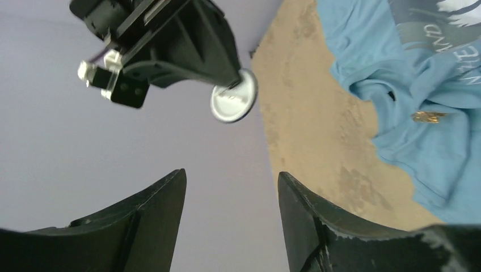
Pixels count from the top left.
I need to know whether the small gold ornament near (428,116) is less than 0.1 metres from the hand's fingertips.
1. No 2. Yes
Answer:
1
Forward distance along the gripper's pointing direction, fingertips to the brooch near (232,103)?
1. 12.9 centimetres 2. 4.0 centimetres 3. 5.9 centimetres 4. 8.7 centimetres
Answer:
3
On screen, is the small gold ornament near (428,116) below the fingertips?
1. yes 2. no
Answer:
2
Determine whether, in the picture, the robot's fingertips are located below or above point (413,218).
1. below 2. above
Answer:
2
